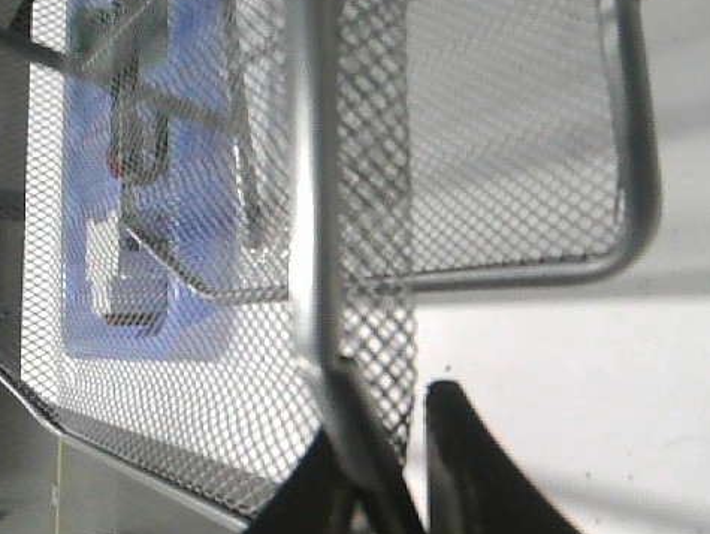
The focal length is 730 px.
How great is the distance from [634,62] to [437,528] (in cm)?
9.3

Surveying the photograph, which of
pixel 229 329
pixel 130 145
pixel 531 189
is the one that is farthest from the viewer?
pixel 130 145

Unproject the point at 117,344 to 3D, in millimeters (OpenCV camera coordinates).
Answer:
(-88, 29, 280)

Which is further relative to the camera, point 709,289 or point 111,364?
point 111,364

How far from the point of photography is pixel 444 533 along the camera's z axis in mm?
87

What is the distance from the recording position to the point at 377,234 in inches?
3.36

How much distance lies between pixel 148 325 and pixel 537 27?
165 mm

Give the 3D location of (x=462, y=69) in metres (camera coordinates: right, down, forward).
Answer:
(0.034, -0.061, 0.227)

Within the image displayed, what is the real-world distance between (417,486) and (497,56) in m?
0.14

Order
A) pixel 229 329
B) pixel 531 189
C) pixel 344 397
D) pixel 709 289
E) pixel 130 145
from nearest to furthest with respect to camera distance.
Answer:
pixel 344 397, pixel 709 289, pixel 531 189, pixel 229 329, pixel 130 145

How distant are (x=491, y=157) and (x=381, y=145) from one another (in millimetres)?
140

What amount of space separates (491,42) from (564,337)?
0.09 meters

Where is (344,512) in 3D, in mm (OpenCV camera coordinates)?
(-1, 27, 81)

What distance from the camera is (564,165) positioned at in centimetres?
20.1

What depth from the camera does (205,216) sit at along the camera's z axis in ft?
0.82

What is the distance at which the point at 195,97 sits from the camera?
0.25m

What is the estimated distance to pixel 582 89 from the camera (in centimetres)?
19.6

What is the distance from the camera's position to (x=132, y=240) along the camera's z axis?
0.28 meters

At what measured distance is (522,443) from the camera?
215 millimetres

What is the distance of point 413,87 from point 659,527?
0.495 ft

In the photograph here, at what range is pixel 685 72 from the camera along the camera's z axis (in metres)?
0.17

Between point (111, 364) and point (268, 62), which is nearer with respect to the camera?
point (268, 62)

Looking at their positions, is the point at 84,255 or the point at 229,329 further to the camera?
the point at 84,255
